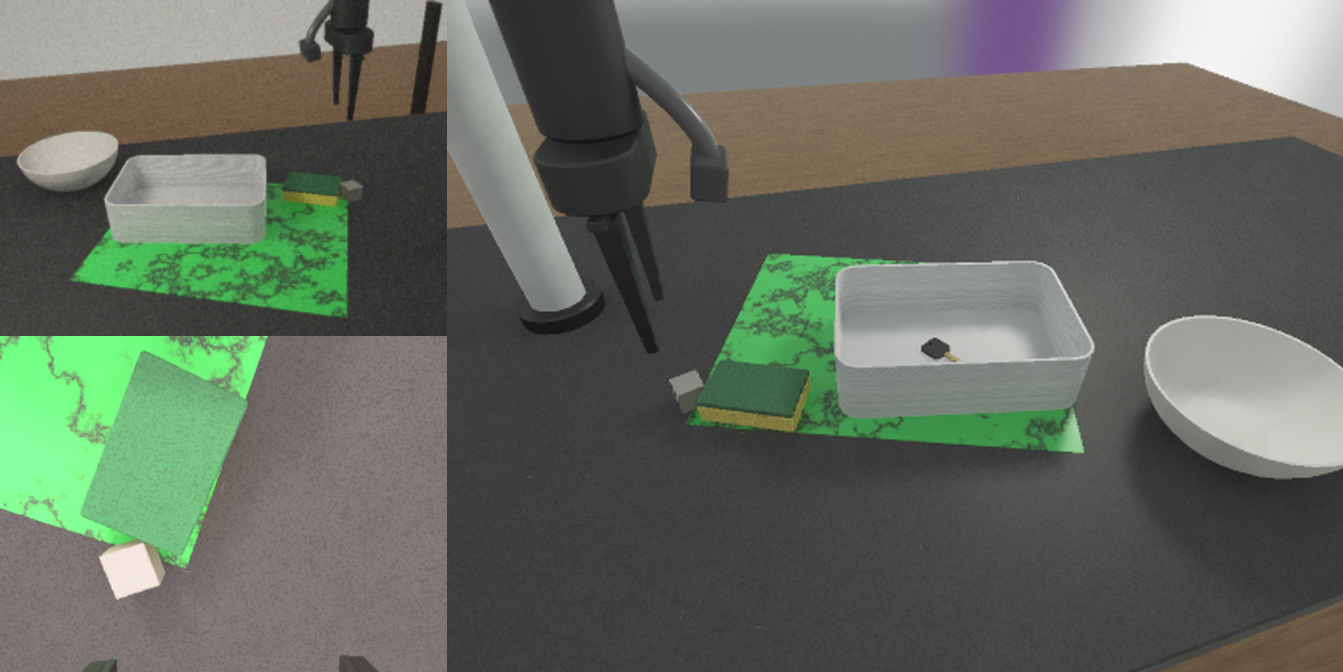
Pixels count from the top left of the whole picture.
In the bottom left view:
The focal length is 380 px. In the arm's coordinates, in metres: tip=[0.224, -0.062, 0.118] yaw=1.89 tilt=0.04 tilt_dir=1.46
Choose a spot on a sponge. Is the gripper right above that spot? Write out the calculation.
Sponge: at (163, 454)
Spot straight below the gripper: (219, 549)
Gap right in the image ≈ -0.031 m
Gap up in the image ≈ 0.060 m
Image right, in the arm's axes = (cos(yaw), sin(yaw)) = (cos(1.89), sin(1.89)) = (-0.314, 0.949)
Image up, in the arm's axes = (-sin(yaw), cos(yaw)) = (-0.949, -0.314)
Move = gap right · image right + gap up · image up = -0.031 · (-0.314, 0.949) + 0.060 · (-0.949, -0.314) = (-0.047, -0.048) m
Goal = tip + move = (0.224, -0.062) + (-0.047, -0.048) = (0.177, -0.110) m
Length of the move = √((-0.047)² + (-0.048)²) = 0.067 m
Lined up (within 0.02 m)? 0.067 ≥ 0.02, so no
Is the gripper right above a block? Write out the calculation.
Block: at (132, 567)
Spot straight below the gripper: (219, 549)
Gap right in the image ≈ -0.049 m
Gap up in the image ≈ -0.003 m
Image right, in the arm's axes = (cos(yaw), sin(yaw)) = (cos(1.89), sin(1.89)) = (-0.314, 0.949)
Image up, in the arm's axes = (-sin(yaw), cos(yaw)) = (-0.949, -0.314)
Move = gap right · image right + gap up · image up = -0.049 · (-0.314, 0.949) + (-0.003) · (-0.949, -0.314) = (0.018, -0.046) m
Goal = tip + move = (0.224, -0.062) + (0.018, -0.046) = (0.242, -0.108) m
Length of the move = √(0.018² + (-0.046)²) = 0.049 m
Lined up (within 0.02 m)? 0.049 ≥ 0.02, so no
